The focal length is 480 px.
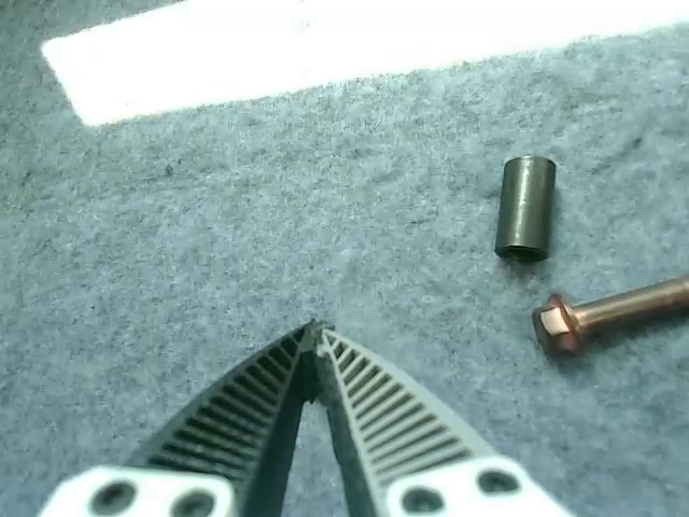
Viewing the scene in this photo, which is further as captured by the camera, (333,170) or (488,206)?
(333,170)

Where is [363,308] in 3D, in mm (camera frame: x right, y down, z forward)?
(7, 19, 186)

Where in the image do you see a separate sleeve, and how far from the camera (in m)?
(526, 208), 0.165 m

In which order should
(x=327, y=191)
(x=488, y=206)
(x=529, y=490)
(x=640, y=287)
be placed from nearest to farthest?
(x=529, y=490) → (x=640, y=287) → (x=488, y=206) → (x=327, y=191)

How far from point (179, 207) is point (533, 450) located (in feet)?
0.575

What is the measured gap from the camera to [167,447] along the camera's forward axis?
0.085m

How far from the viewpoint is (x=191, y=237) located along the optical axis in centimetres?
21.8

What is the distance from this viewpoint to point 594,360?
0.525 ft

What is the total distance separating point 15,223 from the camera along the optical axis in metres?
0.251

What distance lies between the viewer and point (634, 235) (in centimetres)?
16.7

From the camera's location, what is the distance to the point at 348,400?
0.100 m

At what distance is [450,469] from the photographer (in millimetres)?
77

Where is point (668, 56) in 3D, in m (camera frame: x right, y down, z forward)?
(0.121, -0.075, 0.181)

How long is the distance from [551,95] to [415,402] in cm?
14.6

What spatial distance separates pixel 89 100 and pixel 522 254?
23.3 centimetres

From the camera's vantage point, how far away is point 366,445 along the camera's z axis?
8.7cm

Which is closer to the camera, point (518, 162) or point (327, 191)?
point (518, 162)

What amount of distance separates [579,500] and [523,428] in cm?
2.5
